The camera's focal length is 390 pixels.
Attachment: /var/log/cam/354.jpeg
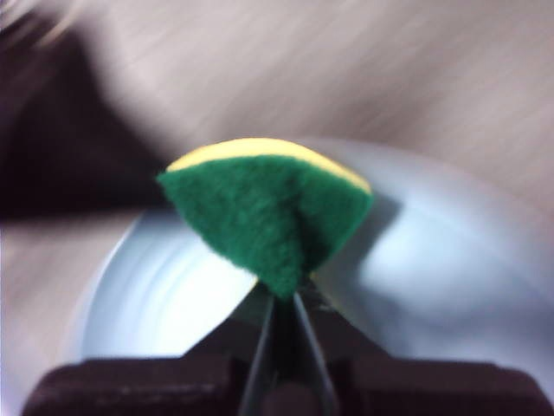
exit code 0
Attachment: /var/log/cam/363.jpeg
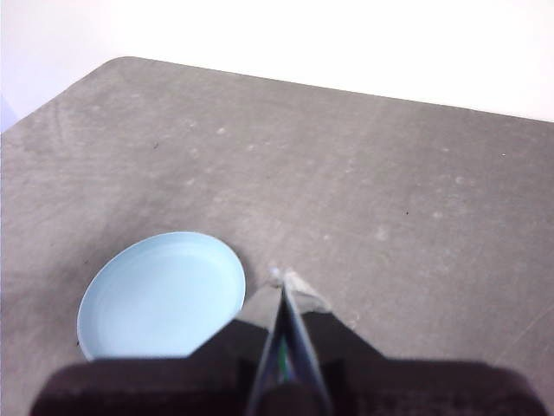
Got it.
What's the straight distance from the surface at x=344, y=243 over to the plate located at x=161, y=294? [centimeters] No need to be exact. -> 25 centimetres
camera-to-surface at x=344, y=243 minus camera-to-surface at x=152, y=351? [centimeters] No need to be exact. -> 9 centimetres
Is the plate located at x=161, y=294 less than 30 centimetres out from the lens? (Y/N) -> N
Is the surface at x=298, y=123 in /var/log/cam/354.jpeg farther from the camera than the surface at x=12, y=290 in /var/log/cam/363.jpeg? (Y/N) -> N
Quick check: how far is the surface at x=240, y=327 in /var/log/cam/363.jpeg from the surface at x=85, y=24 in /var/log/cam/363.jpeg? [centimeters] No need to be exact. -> 109 centimetres
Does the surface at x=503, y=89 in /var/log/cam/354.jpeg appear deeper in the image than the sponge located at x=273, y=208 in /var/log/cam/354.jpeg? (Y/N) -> Y
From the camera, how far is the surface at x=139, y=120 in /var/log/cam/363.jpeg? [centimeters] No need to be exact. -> 78 centimetres
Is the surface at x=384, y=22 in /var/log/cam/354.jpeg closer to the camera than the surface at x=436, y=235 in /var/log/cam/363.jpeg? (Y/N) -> Y
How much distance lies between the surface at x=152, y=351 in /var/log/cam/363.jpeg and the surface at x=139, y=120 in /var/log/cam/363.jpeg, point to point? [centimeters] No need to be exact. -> 49 centimetres
